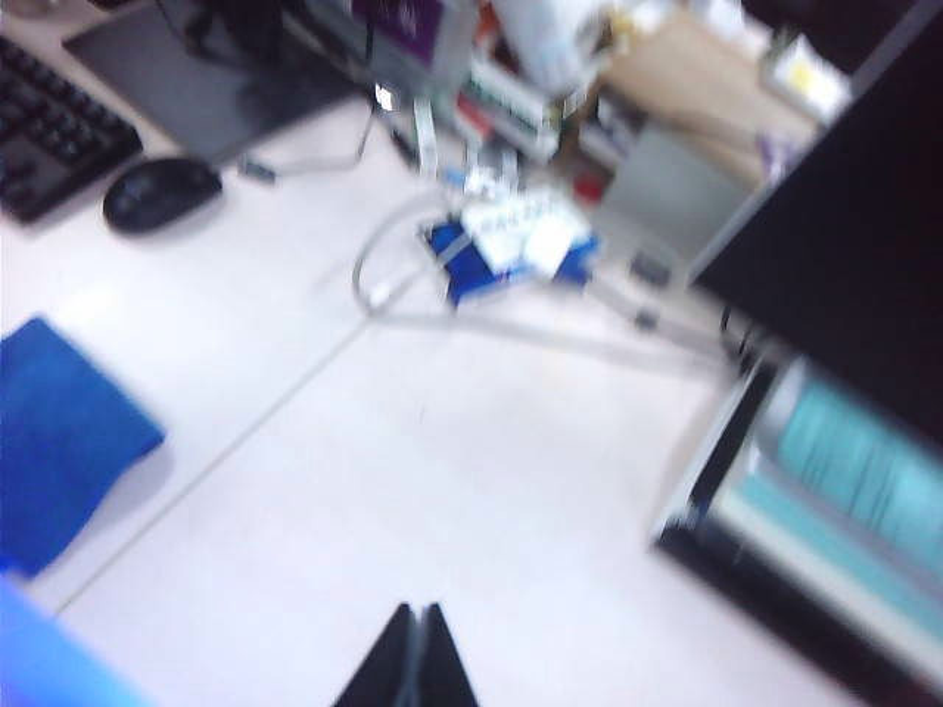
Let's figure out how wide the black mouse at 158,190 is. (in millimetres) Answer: Around 59 millimetres across.
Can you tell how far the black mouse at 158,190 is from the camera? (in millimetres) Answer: Approximately 616 millimetres.
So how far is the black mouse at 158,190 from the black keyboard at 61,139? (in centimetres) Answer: My estimate is 9.8 centimetres.
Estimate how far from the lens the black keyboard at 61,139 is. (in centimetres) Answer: Roughly 61.1 centimetres from the viewpoint.
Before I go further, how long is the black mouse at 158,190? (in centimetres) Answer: I make the black mouse at 158,190 about 10.5 centimetres.
